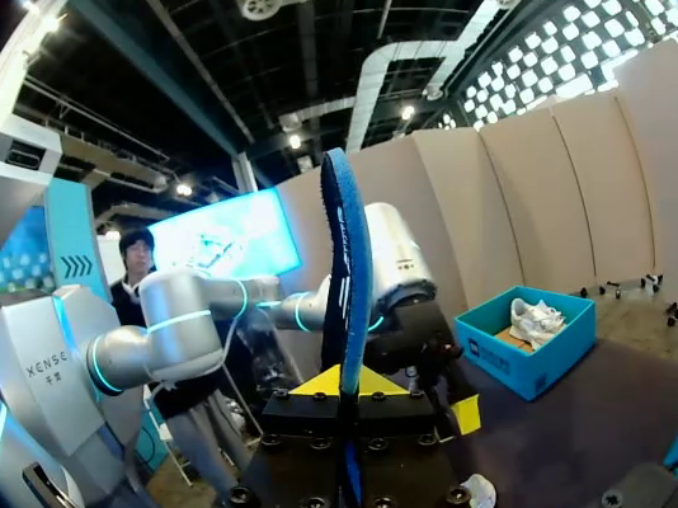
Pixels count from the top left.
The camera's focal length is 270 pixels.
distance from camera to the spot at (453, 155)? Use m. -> 1.935
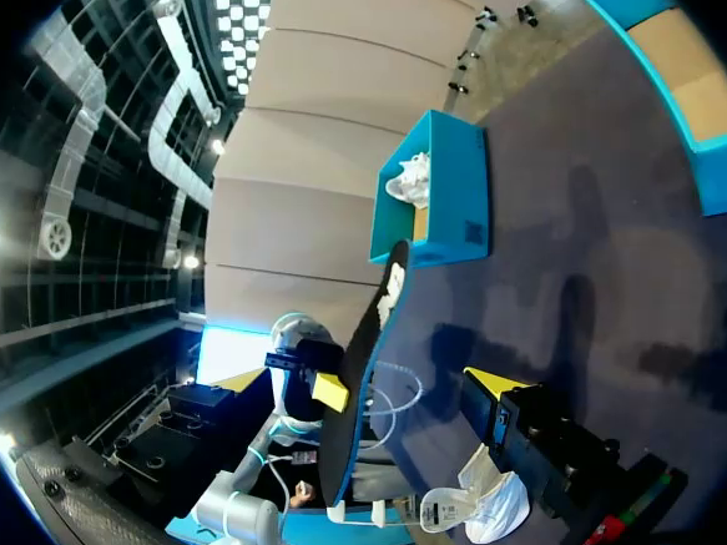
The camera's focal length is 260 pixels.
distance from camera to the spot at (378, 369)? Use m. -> 1.001
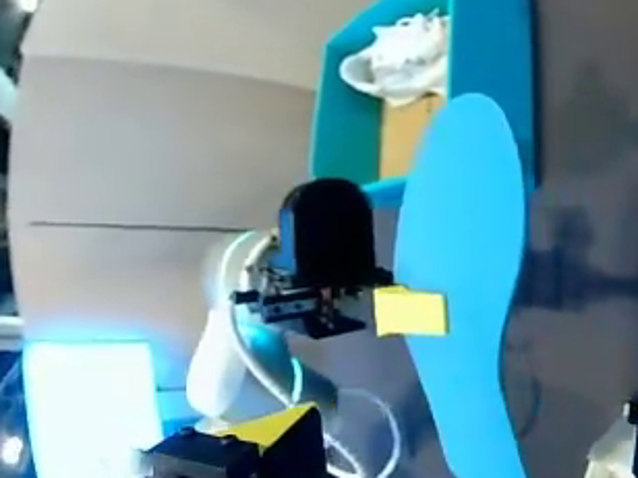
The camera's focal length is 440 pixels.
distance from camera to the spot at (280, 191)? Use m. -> 2.018
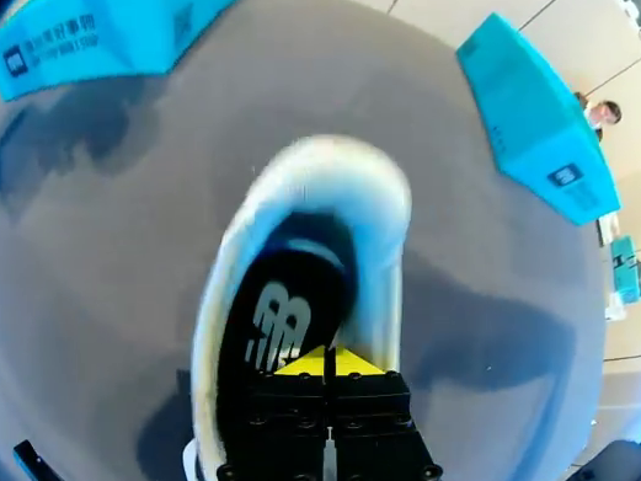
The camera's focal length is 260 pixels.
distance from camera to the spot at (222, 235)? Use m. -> 0.165
